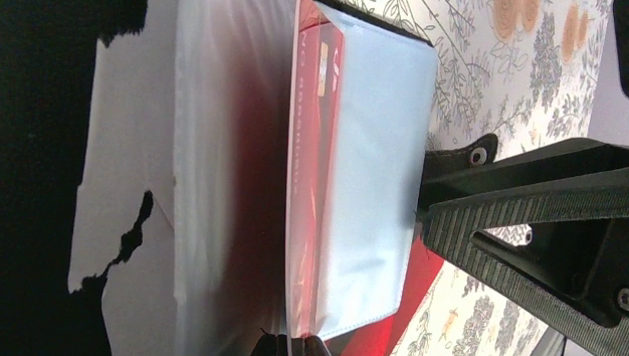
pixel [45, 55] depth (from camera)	7.0 cm.
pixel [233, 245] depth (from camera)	10.5 cm.
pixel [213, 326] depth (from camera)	10.3 cm.
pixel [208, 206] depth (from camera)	9.6 cm.
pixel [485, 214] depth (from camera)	14.4 cm.
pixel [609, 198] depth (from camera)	13.4 cm.
